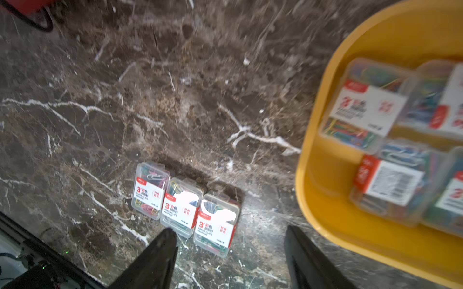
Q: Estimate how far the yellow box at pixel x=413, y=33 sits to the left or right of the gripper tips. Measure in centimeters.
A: Right: 13.1 cm
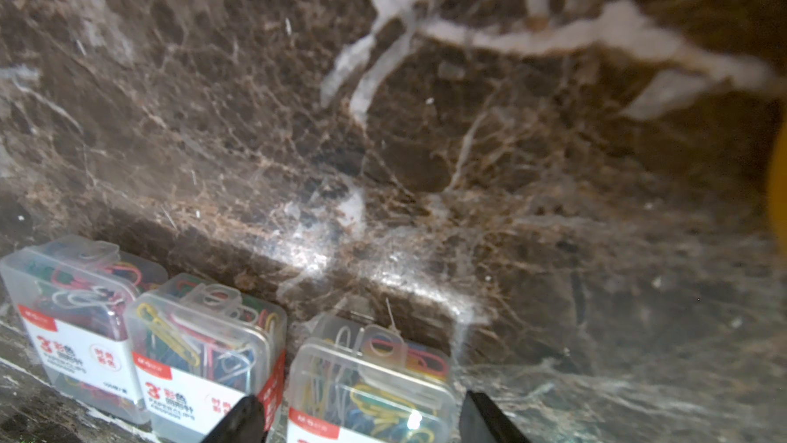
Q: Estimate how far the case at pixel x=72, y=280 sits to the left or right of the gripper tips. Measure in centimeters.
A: Left: 10.6 cm
